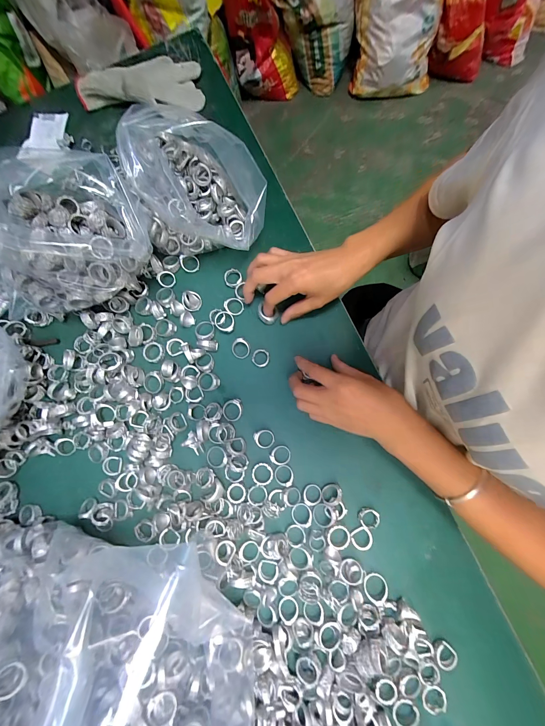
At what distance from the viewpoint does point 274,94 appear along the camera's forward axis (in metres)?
1.387

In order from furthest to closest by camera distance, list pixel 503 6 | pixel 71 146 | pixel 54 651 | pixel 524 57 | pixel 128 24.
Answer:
pixel 524 57 → pixel 503 6 → pixel 128 24 → pixel 71 146 → pixel 54 651

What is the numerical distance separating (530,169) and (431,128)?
1568 millimetres

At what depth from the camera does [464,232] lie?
0.209m

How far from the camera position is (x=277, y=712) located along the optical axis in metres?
0.284

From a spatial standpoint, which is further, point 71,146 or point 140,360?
point 71,146

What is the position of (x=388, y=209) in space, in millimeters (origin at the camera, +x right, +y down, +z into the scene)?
(514, -684, 1270)

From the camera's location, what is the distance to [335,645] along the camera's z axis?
30.7 cm

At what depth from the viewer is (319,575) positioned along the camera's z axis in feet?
1.061

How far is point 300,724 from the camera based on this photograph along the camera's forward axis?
0.986 ft

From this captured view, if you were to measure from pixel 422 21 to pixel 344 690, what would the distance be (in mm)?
1914

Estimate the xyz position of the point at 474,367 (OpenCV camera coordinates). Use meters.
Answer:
(0.144, 0.003, 0.204)

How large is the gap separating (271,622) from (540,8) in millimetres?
2304

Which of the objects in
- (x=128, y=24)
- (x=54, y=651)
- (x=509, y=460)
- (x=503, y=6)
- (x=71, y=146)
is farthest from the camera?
(x=503, y=6)

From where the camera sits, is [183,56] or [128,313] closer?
[128,313]

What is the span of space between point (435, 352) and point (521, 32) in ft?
6.341

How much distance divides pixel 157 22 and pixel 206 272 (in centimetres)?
126.5

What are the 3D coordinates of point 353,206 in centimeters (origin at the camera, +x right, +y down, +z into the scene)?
(36.4, -70.4, 128.4)

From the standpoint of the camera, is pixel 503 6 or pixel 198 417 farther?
pixel 503 6

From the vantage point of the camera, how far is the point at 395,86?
4.114ft

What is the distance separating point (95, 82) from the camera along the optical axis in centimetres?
43.2

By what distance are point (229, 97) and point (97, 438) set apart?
558mm

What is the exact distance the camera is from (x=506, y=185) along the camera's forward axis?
180mm
